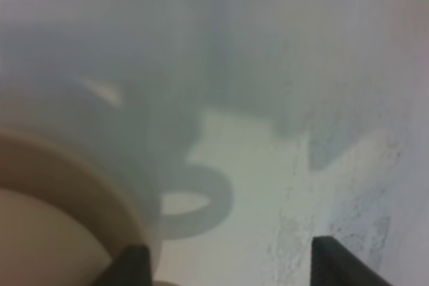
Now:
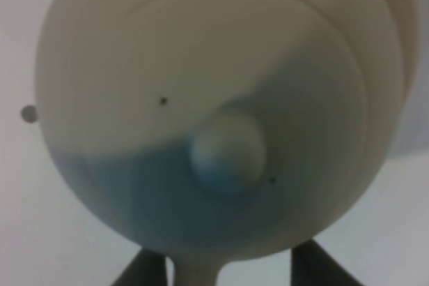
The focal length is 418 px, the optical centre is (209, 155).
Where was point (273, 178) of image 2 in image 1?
out of view
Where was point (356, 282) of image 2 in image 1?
on the gripper
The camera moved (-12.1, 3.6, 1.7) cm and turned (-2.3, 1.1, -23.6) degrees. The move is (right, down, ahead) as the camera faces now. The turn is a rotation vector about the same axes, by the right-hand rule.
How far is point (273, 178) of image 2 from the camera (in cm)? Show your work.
In image 1: out of view, so can't triangulate
Estimated depth ≈ 8.6 cm
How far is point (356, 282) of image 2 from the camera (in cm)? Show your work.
In image 1: it moves with the camera, so can't triangulate
Estimated depth ≈ 9.1 cm
